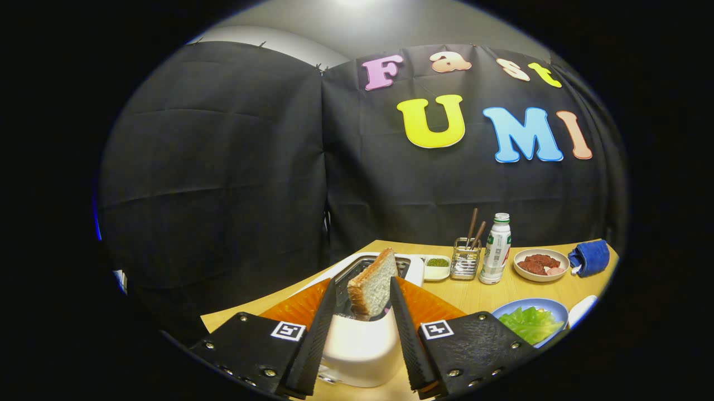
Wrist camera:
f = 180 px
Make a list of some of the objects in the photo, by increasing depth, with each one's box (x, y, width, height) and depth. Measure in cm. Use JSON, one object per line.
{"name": "white bottle", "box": [479, 213, 32, 72], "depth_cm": 33.2}
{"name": "metal wire utensil holder", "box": [450, 237, 31, 43], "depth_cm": 40.9}
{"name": "yellow letter u", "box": [397, 95, 68, 53], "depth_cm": 75.5}

